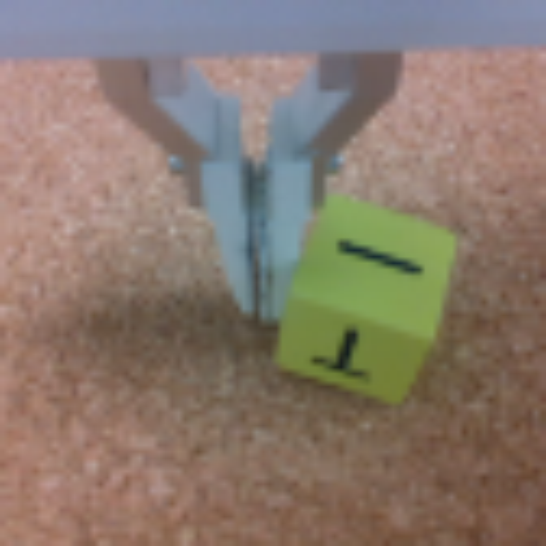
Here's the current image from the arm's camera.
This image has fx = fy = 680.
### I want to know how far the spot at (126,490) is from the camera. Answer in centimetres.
16.6 centimetres

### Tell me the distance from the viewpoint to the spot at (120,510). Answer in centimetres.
16.3 centimetres

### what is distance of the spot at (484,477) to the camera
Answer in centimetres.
16.5 centimetres

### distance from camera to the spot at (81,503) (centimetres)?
16.4 centimetres

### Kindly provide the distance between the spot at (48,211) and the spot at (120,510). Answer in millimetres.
106 millimetres

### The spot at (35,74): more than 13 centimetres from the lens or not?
yes

